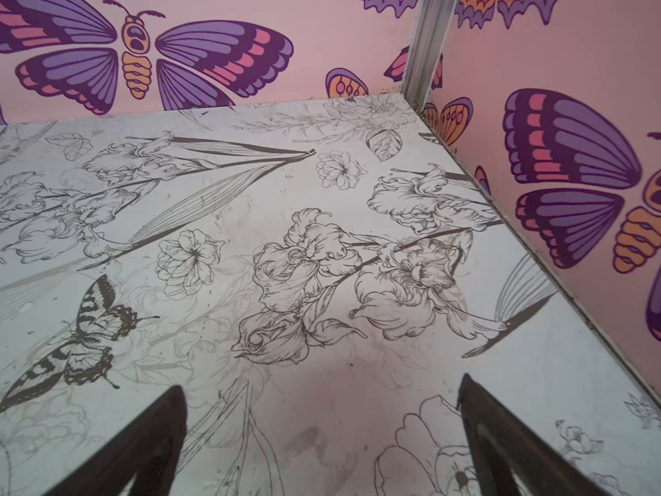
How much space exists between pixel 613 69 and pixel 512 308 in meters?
0.195

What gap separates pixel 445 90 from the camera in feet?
1.380

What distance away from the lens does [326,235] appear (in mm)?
257

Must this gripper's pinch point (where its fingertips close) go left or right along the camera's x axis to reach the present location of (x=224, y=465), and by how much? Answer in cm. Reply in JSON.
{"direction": "left", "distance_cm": 5.5}

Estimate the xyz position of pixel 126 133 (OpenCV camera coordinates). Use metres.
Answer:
(-0.251, -0.131, 0.332)

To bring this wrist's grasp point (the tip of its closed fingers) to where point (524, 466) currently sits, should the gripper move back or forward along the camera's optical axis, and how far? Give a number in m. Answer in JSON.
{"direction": "back", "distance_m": 0.027}

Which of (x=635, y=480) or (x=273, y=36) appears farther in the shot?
(x=273, y=36)

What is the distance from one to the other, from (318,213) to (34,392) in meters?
0.231

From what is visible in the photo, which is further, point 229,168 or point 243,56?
point 243,56

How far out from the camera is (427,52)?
0.419 meters

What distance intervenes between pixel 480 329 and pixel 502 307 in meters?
0.030

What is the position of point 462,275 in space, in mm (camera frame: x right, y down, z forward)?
(111, 22, 239)

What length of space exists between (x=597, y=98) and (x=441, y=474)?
29.6 cm

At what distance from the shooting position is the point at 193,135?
337mm

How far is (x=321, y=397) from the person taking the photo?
0.179 m

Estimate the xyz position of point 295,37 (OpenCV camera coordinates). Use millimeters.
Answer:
(-49, -273, 380)

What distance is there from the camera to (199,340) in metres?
0.194

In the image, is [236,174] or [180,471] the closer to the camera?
[180,471]

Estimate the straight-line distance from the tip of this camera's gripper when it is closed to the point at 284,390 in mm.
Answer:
96

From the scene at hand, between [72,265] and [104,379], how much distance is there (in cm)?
10.5

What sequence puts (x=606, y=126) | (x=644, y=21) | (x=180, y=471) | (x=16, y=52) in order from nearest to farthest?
(x=180, y=471) < (x=644, y=21) < (x=606, y=126) < (x=16, y=52)

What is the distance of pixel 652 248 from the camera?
0.726 ft

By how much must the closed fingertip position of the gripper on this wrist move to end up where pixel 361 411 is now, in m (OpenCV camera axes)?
(0.023, 0.046, 0.081)

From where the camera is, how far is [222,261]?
0.767ft

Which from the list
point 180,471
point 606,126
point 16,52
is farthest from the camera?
point 16,52

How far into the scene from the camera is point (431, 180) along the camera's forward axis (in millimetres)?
310

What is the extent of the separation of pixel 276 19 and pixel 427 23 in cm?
21.5
